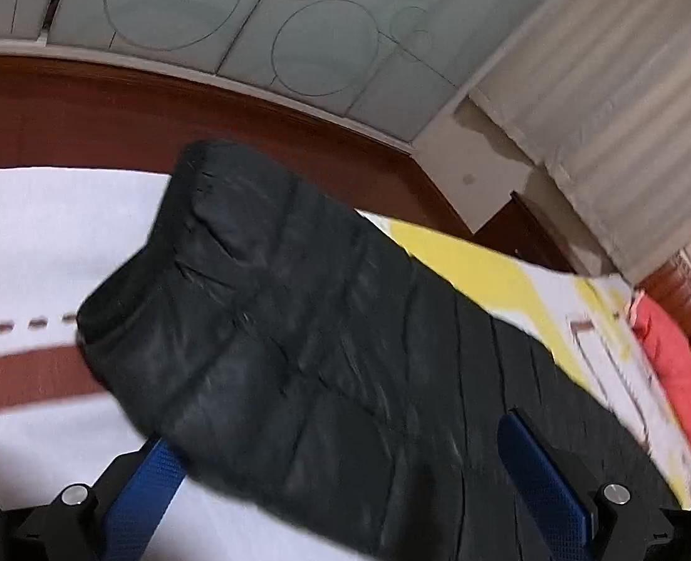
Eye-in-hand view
The camera sees the spot at (146, 447) at a depth of 79 mm.
The spot at (417, 111) lies at roughly 2012 mm from the camera.
From the look of it, the spot at (431, 6) is 1410 mm from the camera.
Seen from the camera, the spot at (233, 440) lies at a depth of 91 mm.
The Euclidean distance from the spot at (431, 6) to the spot at (146, 447) measures 1913 mm.
Comparing the spot at (173, 258) and the spot at (435, 196), the more distant object is the spot at (435, 196).
The camera is separated from the spot at (270, 407) by 103 mm.
